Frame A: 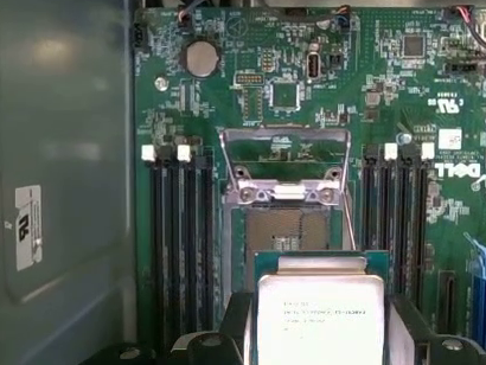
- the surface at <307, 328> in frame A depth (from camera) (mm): 138
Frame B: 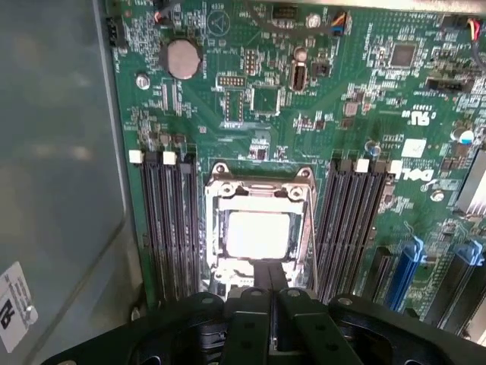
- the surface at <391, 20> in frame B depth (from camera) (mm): 156
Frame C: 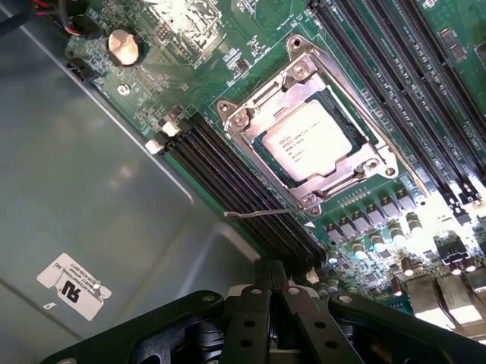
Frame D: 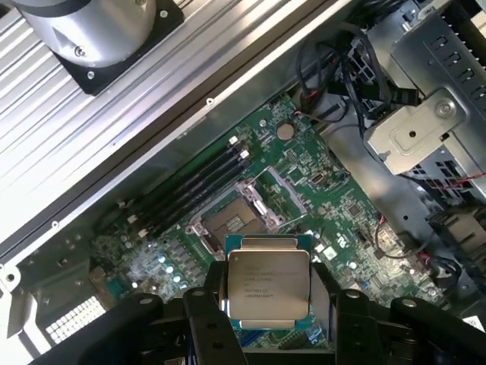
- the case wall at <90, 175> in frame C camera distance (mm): 170
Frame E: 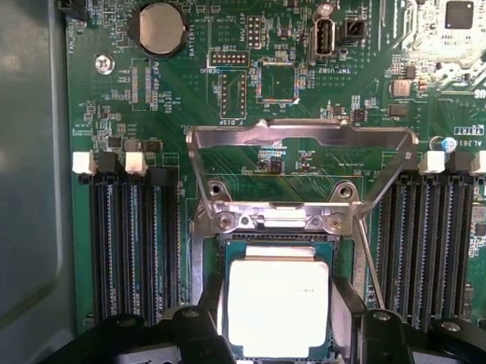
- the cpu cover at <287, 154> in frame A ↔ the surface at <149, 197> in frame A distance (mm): 85
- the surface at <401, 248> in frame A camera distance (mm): 265
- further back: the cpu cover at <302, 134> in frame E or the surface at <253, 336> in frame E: surface at <253, 336> in frame E
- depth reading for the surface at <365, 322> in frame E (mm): 102
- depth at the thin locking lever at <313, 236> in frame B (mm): 216
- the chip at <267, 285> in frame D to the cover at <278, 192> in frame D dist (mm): 220
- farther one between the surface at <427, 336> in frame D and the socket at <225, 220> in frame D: socket at <225, 220> in frame D
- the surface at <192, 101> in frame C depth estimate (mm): 190
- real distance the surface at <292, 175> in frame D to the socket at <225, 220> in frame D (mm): 94
